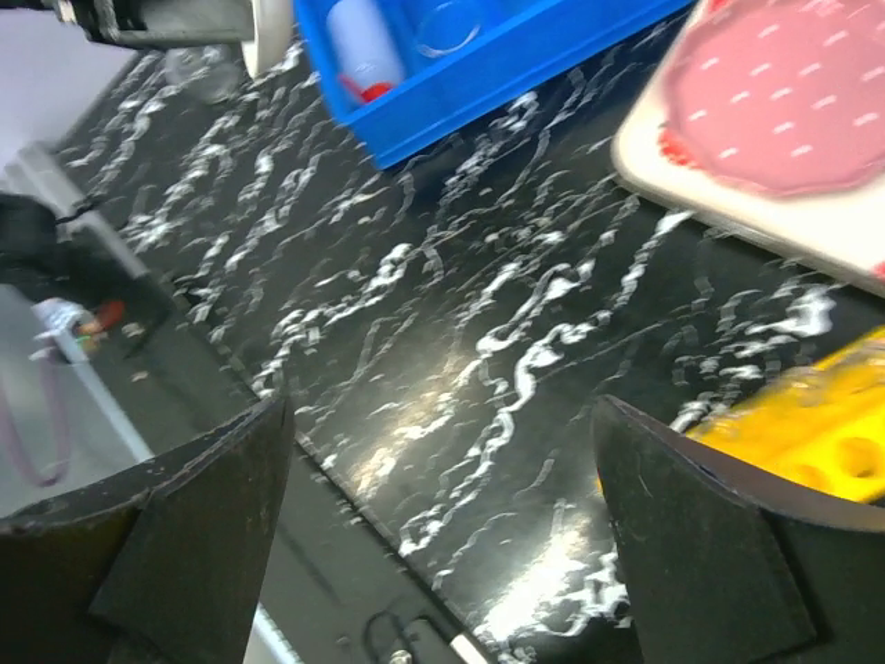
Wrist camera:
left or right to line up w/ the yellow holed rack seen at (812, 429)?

Right

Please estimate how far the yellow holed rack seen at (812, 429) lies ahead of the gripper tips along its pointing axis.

Approximately 0.086 m

